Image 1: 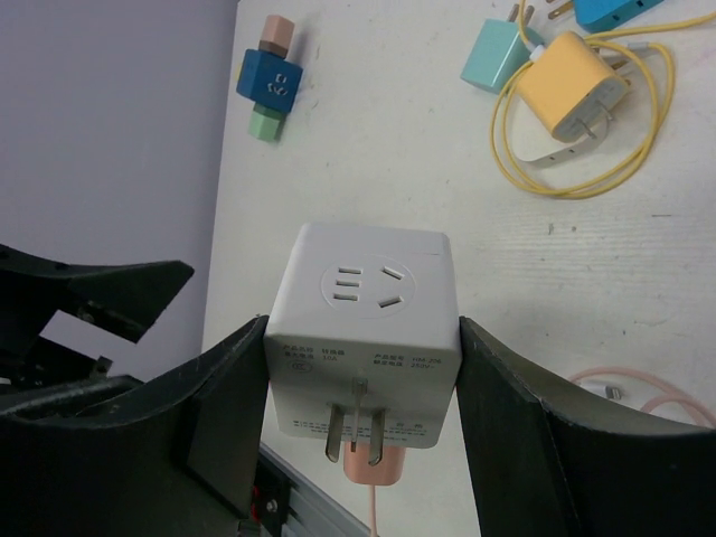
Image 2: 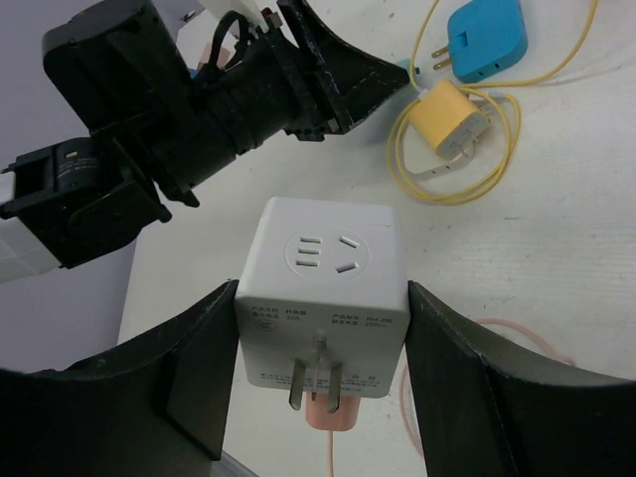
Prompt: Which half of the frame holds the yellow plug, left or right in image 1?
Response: Right

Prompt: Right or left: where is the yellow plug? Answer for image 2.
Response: Right

